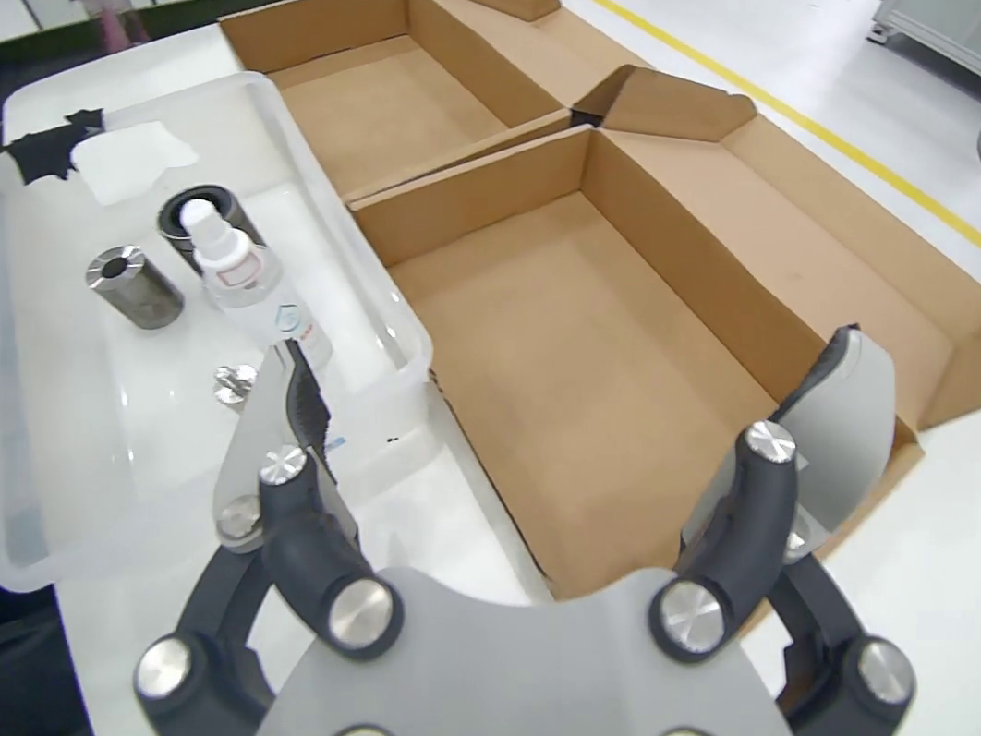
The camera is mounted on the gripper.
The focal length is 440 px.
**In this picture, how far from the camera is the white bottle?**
about 0.226 metres

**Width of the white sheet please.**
about 0.046 metres

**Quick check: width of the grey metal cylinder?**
about 0.037 metres

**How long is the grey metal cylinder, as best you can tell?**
about 0.063 metres

